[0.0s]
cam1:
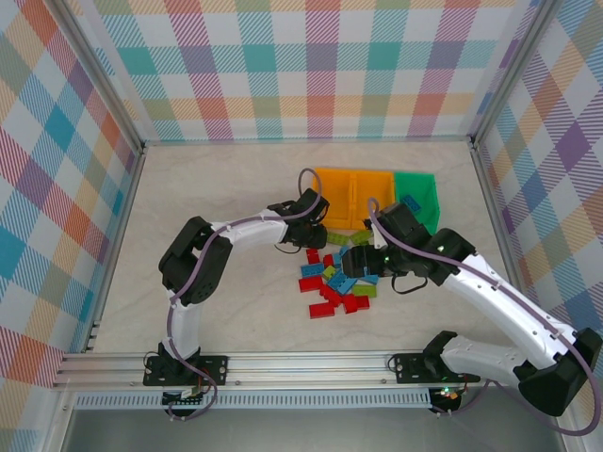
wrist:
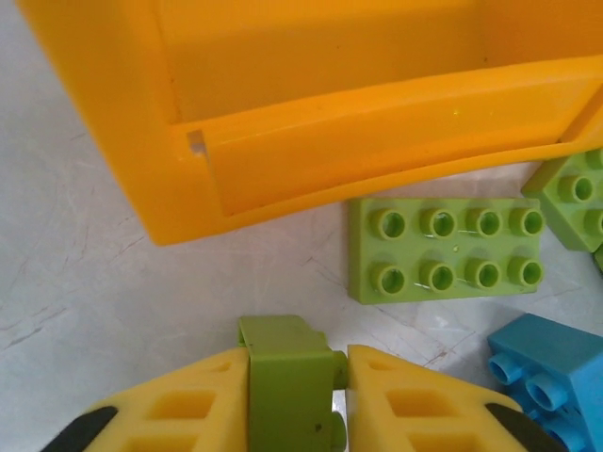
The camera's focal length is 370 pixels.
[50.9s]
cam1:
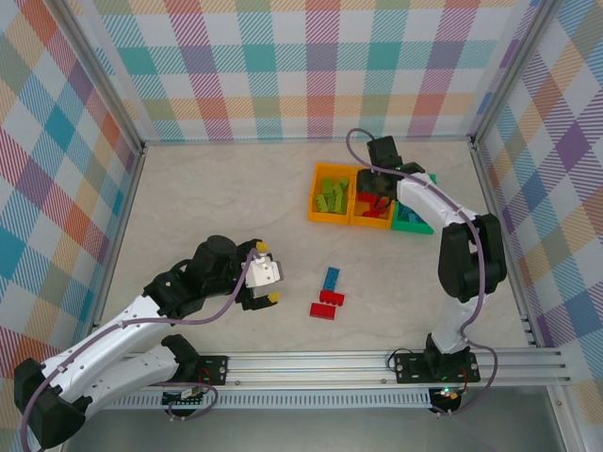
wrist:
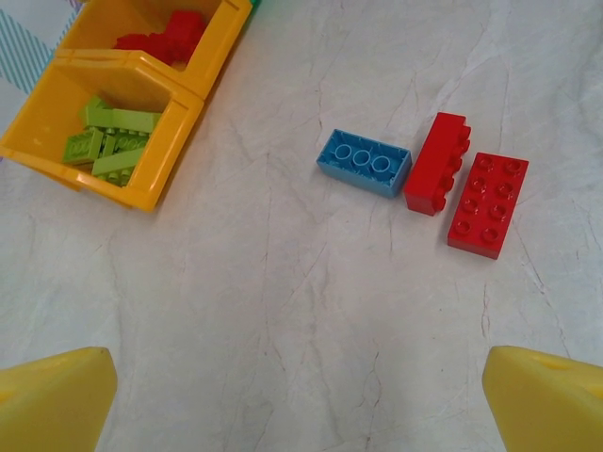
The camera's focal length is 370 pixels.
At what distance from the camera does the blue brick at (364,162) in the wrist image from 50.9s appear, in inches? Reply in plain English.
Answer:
About 11.2 inches.
